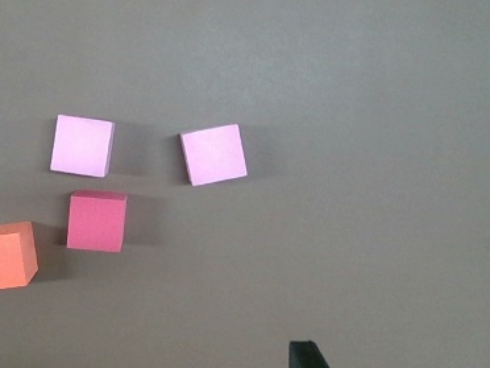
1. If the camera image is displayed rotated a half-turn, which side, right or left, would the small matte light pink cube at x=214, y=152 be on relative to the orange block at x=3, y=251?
Left
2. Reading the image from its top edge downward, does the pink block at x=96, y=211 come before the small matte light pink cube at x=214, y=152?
No
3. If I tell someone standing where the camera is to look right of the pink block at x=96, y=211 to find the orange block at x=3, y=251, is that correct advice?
No
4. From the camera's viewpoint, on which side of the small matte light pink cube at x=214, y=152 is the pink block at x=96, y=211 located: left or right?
Left
